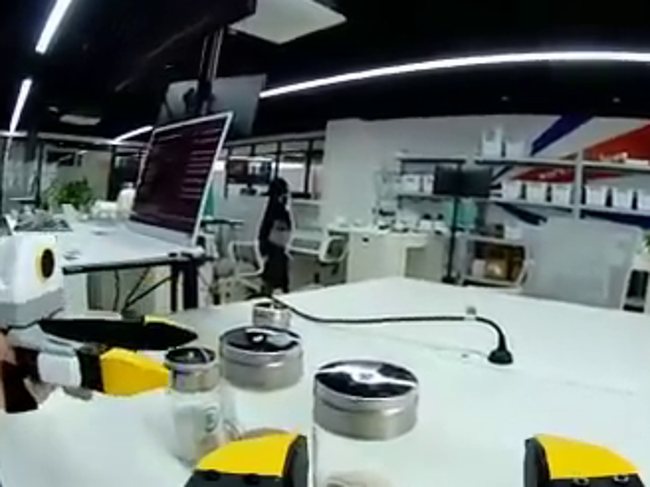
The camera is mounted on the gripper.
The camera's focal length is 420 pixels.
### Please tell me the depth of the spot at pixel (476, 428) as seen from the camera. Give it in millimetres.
Its depth is about 361 mm.

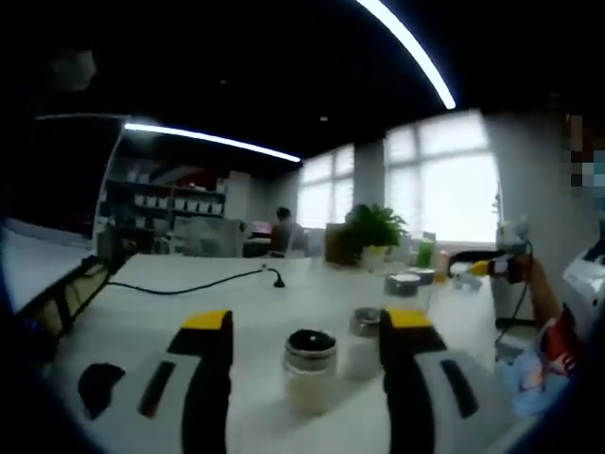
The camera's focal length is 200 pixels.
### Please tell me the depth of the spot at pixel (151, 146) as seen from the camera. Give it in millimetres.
Its depth is about 3488 mm.

